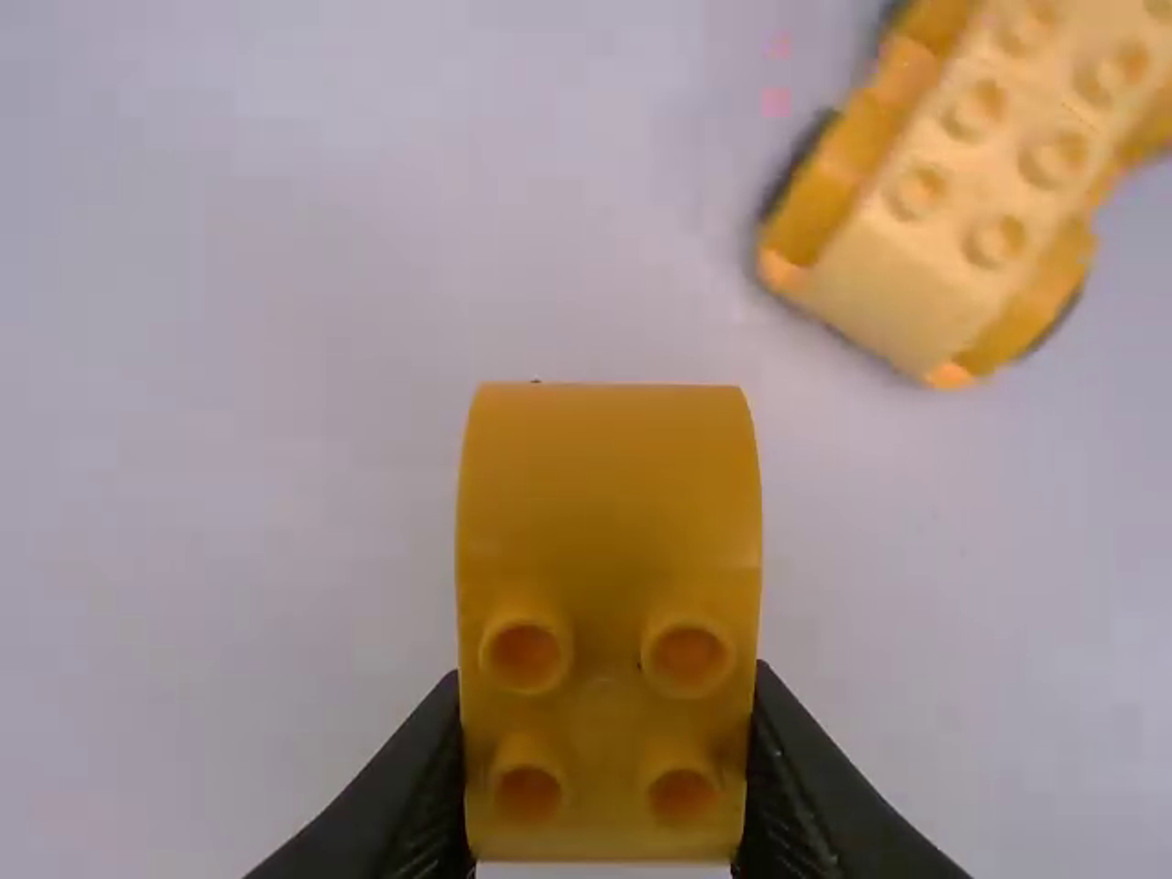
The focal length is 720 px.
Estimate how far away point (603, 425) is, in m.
0.079
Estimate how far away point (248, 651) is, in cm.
19.9
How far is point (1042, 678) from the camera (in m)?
0.173
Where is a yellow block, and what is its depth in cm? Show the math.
Location: (610, 495)
Edge pixels: (458, 623), (759, 623)
Size in the image = 759 − 458 = 301 px
Real size ≈ 3.1 cm
Distance = focal length × real size / size in the image = 720 × 3.1 / 301 = 7.4 cm
